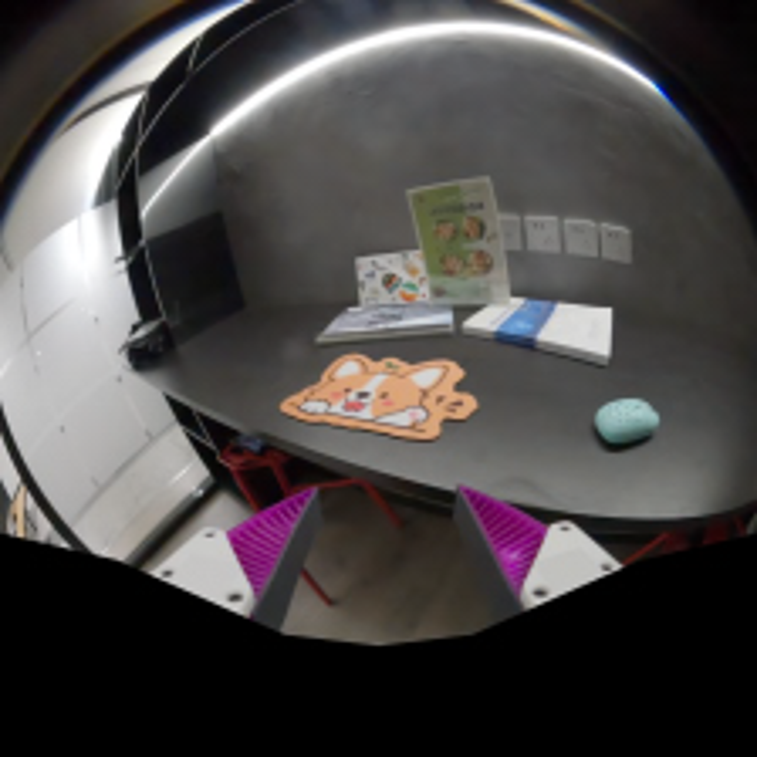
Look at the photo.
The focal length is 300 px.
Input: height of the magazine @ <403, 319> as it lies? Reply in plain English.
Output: Its top is 0.025 m up.
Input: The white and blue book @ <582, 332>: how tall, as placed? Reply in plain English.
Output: It's 0.032 m tall.
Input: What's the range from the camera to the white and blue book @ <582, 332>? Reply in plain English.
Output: Around 0.457 m.
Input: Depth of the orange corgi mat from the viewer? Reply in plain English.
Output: I'd say 0.422 m.
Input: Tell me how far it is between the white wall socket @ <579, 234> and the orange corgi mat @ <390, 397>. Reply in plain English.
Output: Somewhere around 0.604 m.
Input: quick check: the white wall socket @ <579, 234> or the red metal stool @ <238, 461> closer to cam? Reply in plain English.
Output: The white wall socket is the nearer one.
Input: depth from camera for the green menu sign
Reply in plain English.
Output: Its depth is about 0.612 m.
